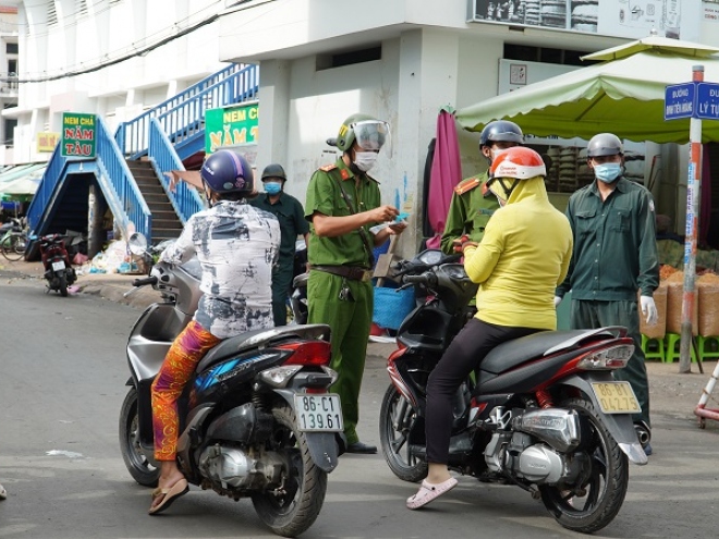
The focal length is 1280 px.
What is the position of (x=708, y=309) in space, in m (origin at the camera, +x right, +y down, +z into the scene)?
(3.41, 0.39, 12.59)

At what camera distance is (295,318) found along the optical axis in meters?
12.2

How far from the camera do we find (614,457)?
567 cm

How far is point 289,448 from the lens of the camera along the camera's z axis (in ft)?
18.9

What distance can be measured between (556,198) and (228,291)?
10012mm

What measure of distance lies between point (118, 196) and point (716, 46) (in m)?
13.5

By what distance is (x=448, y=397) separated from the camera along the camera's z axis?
6.32m

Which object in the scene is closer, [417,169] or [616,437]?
[616,437]

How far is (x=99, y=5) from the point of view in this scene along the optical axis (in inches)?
1652

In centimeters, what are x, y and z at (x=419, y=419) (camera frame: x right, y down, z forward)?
(32, 79, 672)

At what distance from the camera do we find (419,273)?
679 centimetres

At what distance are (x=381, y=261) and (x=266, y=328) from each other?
8.57 meters

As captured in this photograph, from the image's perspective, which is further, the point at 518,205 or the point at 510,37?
the point at 510,37

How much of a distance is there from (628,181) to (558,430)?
263 centimetres

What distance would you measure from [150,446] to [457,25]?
9204mm

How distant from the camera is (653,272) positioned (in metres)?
7.77

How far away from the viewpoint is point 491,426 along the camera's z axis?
6.22m

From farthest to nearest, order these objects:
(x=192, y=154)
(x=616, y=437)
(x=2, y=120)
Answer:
(x=2, y=120)
(x=192, y=154)
(x=616, y=437)

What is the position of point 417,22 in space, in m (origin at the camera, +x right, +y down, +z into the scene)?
(0.65, -2.76, 14.32)

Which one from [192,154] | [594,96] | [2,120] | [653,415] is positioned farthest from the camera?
[2,120]

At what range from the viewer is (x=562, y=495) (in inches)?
239

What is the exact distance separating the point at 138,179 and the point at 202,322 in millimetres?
20877

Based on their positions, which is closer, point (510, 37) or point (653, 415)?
point (653, 415)
